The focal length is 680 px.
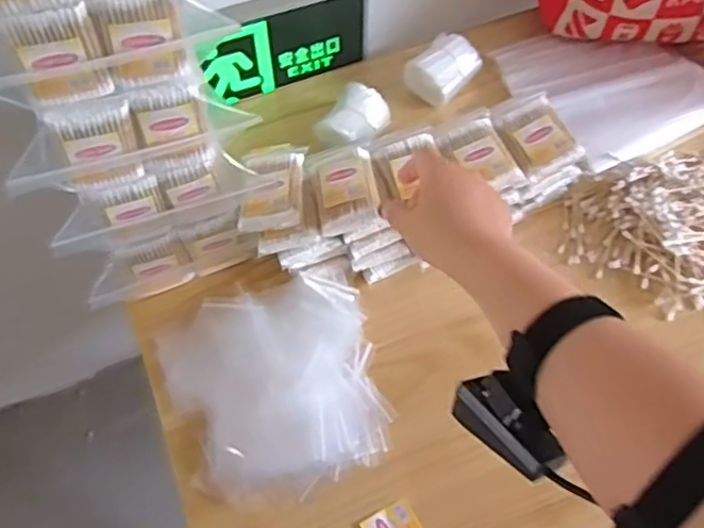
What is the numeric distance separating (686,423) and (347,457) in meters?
0.31

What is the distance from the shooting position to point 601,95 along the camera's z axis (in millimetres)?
716

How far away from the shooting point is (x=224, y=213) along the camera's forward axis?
61.6cm

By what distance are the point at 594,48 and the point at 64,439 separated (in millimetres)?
944

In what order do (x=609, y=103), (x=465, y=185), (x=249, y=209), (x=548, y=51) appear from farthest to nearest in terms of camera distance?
1. (x=548, y=51)
2. (x=609, y=103)
3. (x=249, y=209)
4. (x=465, y=185)

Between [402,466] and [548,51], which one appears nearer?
[402,466]

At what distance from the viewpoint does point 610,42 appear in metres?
0.78

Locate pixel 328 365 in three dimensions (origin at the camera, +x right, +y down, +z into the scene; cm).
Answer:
(-2.0, 8.7, 58.0)

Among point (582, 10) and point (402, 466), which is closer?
point (402, 466)

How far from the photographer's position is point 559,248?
0.67 metres

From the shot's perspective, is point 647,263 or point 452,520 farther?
point 647,263

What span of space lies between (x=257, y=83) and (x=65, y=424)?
2.148ft

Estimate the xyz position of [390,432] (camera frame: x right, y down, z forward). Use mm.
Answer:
(33, 142, 570)

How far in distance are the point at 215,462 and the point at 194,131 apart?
0.27 m

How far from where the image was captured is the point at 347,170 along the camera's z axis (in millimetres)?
612

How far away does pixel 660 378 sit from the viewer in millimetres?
321

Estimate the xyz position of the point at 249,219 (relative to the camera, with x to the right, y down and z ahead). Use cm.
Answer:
(-9.1, -3.9, 60.2)

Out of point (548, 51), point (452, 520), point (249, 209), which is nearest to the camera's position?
point (452, 520)

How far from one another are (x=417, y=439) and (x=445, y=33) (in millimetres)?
451

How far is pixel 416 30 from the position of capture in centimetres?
77.4

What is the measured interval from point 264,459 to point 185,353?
12.2 cm

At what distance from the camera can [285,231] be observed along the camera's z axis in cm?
60.3

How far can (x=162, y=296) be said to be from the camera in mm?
635
